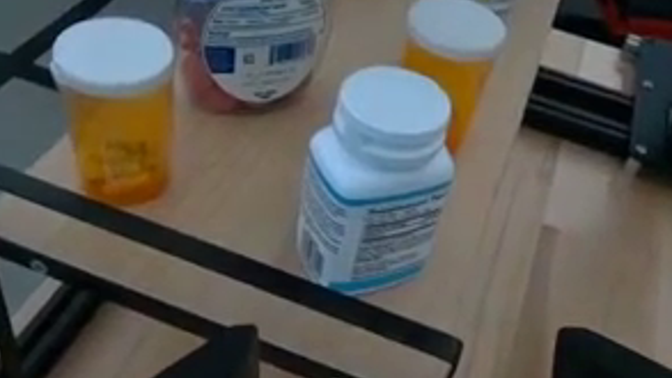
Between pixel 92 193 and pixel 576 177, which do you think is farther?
pixel 576 177

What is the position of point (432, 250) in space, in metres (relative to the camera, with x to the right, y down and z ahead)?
(0.042, 0.027, 0.322)

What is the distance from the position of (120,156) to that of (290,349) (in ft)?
0.34

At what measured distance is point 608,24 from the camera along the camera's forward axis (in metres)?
2.12

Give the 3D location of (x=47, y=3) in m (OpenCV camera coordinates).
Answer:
(-0.852, -0.546, 2.245)

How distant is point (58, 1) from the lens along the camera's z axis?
2264mm

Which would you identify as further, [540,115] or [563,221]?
[540,115]

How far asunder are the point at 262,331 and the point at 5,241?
11.0 centimetres

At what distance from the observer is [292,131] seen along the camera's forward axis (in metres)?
0.37

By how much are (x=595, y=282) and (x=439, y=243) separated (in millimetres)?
252

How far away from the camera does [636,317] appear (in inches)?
20.07

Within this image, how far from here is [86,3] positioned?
7.463ft

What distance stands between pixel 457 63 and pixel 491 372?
0.22 m

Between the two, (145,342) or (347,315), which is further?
(145,342)

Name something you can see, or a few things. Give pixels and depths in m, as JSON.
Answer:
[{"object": "white bottle", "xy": [374, 175], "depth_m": 0.257}]

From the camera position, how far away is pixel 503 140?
0.39 m

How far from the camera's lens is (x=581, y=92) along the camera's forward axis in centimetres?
67.7

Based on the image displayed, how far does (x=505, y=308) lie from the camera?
498mm
